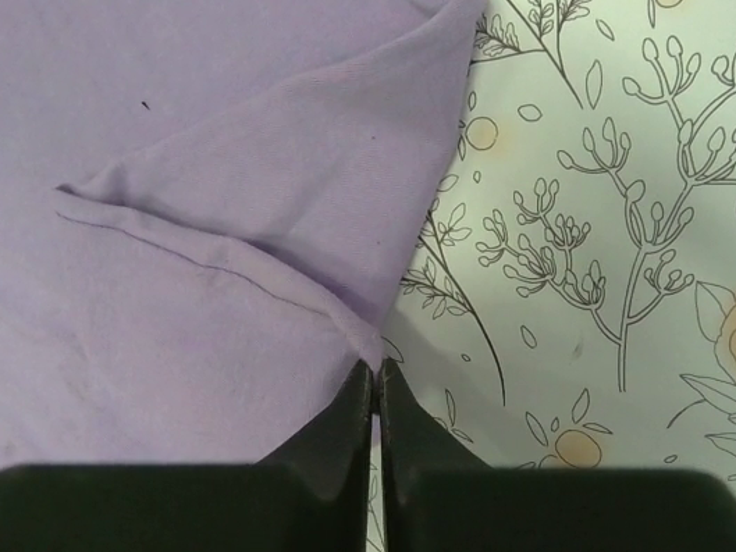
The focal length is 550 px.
1. Which has more distance from the camera: the surface at (349, 469) or the surface at (565, 356)?
(A) the surface at (565, 356)
(B) the surface at (349, 469)
A
2. Give an estimate of the distance between the surface at (349, 469) and the surface at (216, 376).
(A) 180 millimeters
(B) 129 millimeters
(C) 253 millimeters
B
3. What distance separates the surface at (216, 376) from the camera?
(A) 194 millimeters
(B) 54 millimeters
(C) 368 millimeters
(D) 103 millimeters
A
4. Is the surface at (180, 277) in excess of 80 millimeters from the lens?
(A) Yes
(B) No
A
